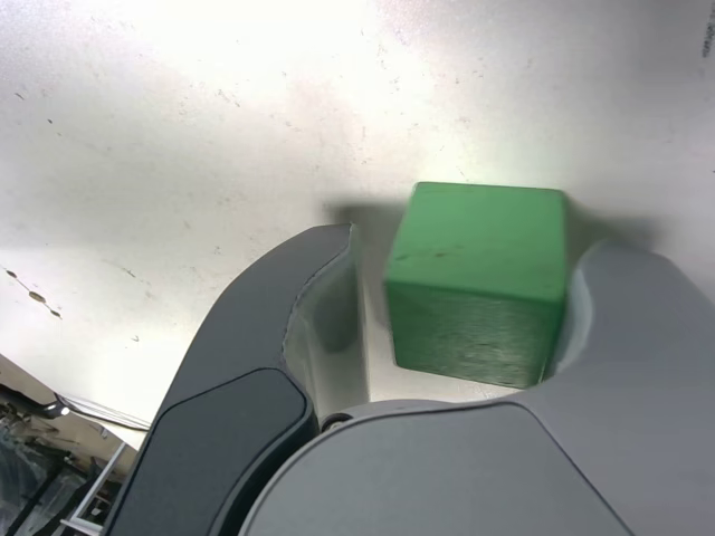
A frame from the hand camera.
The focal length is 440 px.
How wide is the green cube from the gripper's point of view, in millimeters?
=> 38
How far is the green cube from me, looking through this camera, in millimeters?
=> 95
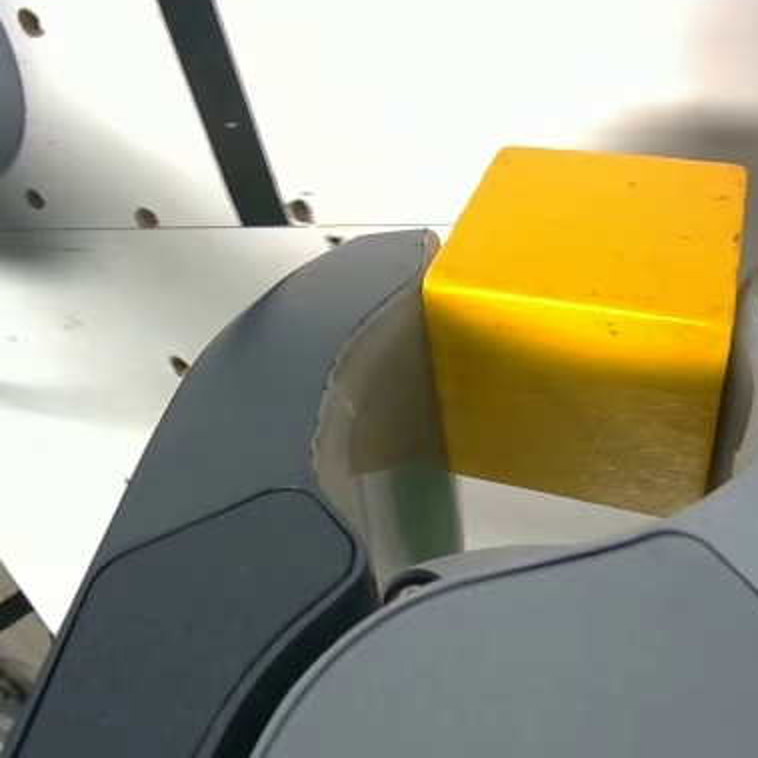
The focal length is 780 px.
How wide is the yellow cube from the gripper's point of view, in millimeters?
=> 39
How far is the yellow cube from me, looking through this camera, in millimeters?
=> 97
